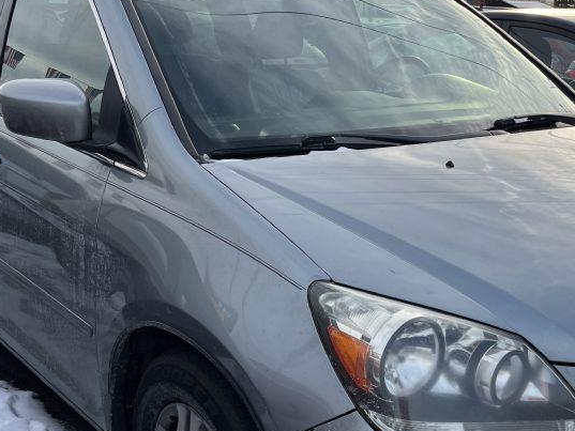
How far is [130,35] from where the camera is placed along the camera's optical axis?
2.57 m

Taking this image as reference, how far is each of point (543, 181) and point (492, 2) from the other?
50.2 ft

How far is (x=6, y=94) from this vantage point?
8.32 ft

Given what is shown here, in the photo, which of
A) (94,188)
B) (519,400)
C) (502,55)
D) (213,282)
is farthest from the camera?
(502,55)

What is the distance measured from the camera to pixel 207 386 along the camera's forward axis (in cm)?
201

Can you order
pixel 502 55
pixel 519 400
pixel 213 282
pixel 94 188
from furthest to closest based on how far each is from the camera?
1. pixel 502 55
2. pixel 94 188
3. pixel 213 282
4. pixel 519 400

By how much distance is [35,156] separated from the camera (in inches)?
114

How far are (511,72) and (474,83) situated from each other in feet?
0.91

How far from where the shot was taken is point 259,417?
186cm

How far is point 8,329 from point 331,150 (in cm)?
156

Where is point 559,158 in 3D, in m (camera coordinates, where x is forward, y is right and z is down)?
(2.56, 0.81, -0.17)

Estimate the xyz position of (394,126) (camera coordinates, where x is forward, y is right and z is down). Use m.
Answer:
(2.66, 0.33, -0.27)

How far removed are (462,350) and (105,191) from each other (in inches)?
46.9

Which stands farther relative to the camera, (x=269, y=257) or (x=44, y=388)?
(x=44, y=388)

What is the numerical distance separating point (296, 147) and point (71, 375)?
3.51 feet

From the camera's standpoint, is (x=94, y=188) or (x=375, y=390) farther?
(x=94, y=188)

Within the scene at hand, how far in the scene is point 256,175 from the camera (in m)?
2.18

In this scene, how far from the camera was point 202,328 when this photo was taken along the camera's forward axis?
2.00m

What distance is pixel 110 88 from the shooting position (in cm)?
256

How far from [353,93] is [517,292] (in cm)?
113

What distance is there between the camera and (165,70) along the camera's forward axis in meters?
2.49

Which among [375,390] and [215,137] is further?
[215,137]

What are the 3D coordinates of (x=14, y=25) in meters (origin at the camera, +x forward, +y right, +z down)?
(3.30, -0.98, -0.69)
